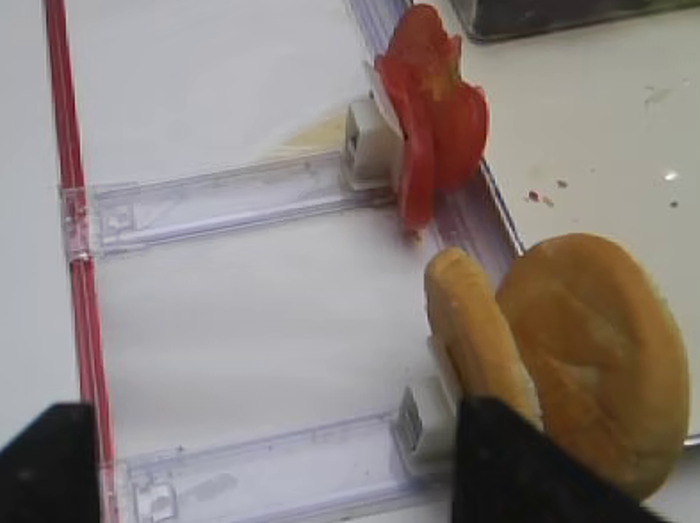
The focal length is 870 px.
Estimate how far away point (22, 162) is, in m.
0.425
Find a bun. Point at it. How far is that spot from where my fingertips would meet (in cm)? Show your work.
Where the fingertips would meet: at (278, 462), depth ≈ 12.1 cm
Bun: at (595, 329), depth ≈ 27.8 cm
Forward = object depth - fingertip depth = 27.8 - 12.1 = 15.7 cm
Right of the fingertips ≈ 10.2 cm
Down from the fingertips ≈ -0.6 cm
Straight-line distance = √(forward² + right² + down²) = √(15.7² + 10.2² + (-0.6)²) = 18.7 cm
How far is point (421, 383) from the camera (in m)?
0.307
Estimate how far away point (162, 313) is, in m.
0.376
